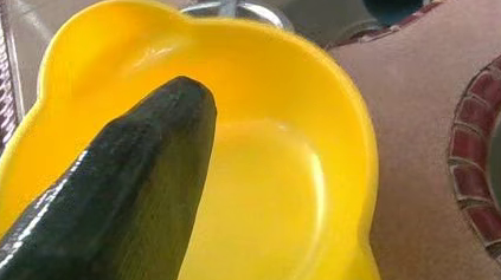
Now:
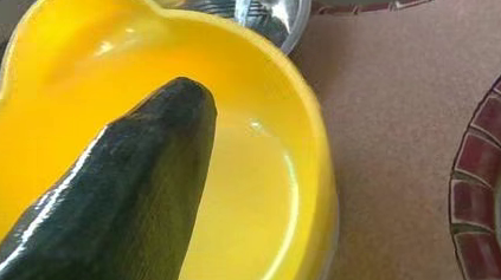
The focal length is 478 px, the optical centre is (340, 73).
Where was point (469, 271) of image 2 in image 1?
[483, 234]
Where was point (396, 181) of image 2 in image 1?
[400, 174]
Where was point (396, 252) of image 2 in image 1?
[414, 231]
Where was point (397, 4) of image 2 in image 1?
[366, 38]
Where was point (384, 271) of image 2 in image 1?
[407, 249]
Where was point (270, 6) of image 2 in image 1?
hidden
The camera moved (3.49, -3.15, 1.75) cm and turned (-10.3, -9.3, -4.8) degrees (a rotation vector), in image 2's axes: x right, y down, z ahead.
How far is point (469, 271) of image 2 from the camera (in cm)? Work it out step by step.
In image 1: (483, 234)
Lens distortion: small
Corrected for the turn = (483, 234) rotated by (10.3, 9.3, 4.8) degrees = (553, 164)
Shift in y = 164 - 271 = -107 px
Pixels from centre = 164 - 73 = 91 px
Depth = (focal length * move down - pixels from centre * move ahead) / shift = (478 * (-3.15) - 91 * 1.75) / (-107) = (-1505.7 - 159.25) / (-107) = -1664.95 / (-107) = 15.6 cm
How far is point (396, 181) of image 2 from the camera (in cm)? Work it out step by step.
In image 1: (400, 174)
Lens distortion: small
Corrected for the turn = (400, 174) rotated by (10.3, 9.3, 4.8) degrees = (474, 96)
Shift in y = 96 - 181 = -85 px
Pixels from centre = 96 - 73 = 23 px
Depth = (focal length * move down - pixels from centre * move ahead) / shift = (478 * (-3.15) - 23 * 1.75) / (-85) = (-1505.7 - 40.25) / (-85) = -1545.95 / (-85) = 18.2 cm
